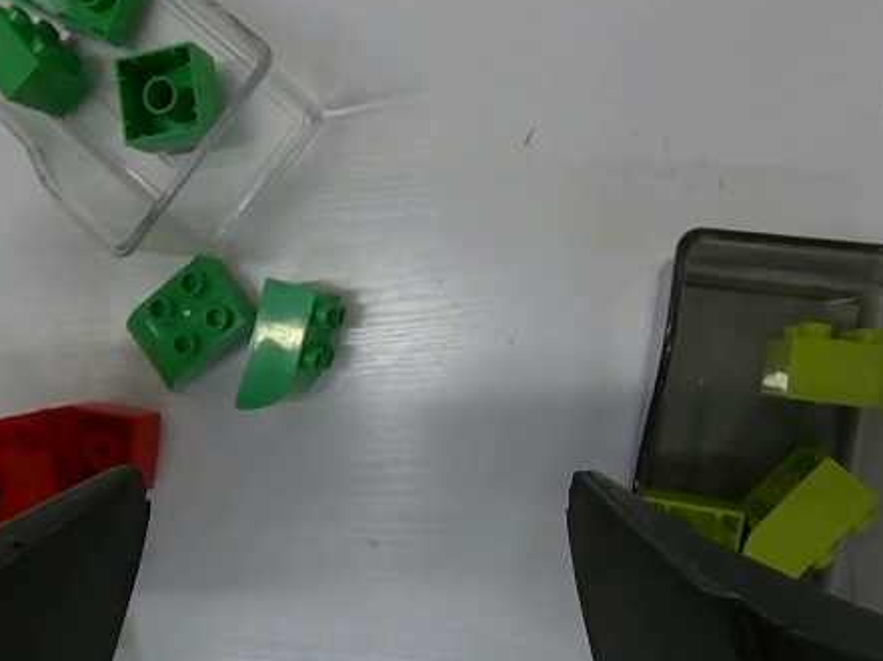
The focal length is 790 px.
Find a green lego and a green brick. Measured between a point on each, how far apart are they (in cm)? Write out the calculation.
Green lego: at (199, 313), depth ≈ 29.1 cm
Green brick: at (35, 71), depth ≈ 28.2 cm
Difference in the image plane ≈ 10.4 cm
Depth difference = 29.1 − 28.2 = 0.9 cm
Distance = √(difference in the image plane² + depth difference²) = √(10.4² + 0.9²) = 10.4 cm
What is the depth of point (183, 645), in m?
0.323
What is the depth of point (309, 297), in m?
0.269
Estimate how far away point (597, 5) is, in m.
0.272
